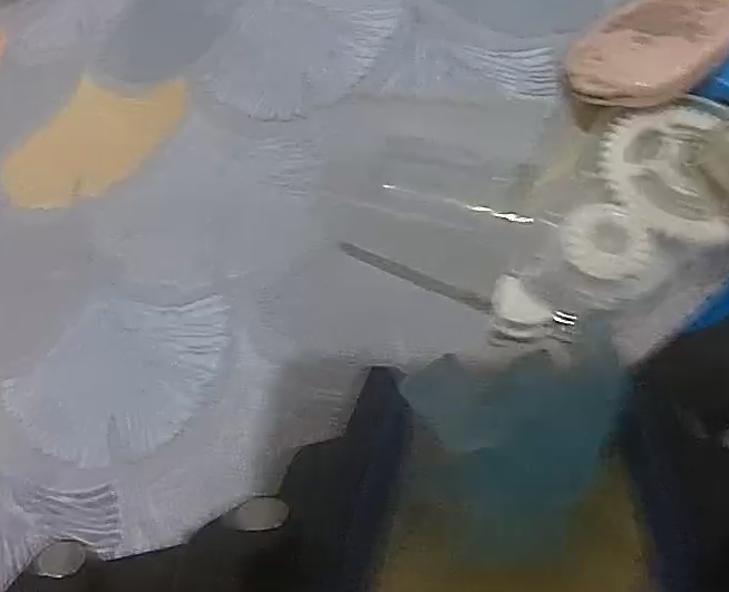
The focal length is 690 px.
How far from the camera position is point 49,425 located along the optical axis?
131 millimetres

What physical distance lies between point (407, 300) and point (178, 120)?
0.074 m

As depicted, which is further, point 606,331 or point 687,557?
point 606,331

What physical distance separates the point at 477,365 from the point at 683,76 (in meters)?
0.081

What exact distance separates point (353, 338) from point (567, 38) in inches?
3.67

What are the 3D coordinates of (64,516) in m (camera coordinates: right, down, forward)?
(-0.060, 0.044, 0.121)

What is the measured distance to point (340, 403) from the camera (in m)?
0.128

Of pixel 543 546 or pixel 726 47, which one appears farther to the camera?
pixel 726 47

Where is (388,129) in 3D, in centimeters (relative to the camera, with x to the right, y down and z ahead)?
(0.5, -3.7, 15.2)

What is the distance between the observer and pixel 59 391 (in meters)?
0.134

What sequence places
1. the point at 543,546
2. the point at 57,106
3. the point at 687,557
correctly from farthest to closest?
the point at 57,106
the point at 543,546
the point at 687,557

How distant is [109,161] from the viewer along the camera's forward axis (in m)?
0.160

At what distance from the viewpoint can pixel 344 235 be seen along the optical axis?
14.4 cm

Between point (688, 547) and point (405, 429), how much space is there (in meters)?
0.052

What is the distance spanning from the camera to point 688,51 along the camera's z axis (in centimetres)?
13.9

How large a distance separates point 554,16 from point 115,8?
5.02 inches

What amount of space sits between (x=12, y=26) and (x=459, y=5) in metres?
0.147

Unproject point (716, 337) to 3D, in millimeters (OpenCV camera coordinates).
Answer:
(64, 9, 114)

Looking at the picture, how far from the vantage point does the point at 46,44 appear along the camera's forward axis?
0.185 metres

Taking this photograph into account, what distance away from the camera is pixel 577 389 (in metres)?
0.117

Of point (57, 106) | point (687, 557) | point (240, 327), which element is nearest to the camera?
point (687, 557)

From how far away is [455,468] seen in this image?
0.115 meters

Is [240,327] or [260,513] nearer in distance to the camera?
[260,513]
